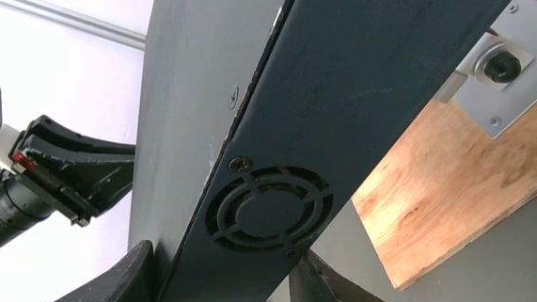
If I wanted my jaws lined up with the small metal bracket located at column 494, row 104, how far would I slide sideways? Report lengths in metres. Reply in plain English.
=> To line the gripper up with the small metal bracket located at column 494, row 104, it needs to move 0.243 m right.
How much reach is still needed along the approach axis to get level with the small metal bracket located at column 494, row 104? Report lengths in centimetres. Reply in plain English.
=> Looking down the gripper's axis, the fingertips are behind the small metal bracket located at column 494, row 104 by 20.1 cm.
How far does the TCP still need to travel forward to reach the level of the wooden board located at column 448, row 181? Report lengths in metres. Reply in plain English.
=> Along where the gripper points, the separation between its tips and the wooden board located at column 448, row 181 is 0.169 m.
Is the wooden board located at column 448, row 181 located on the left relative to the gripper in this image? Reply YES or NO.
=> NO
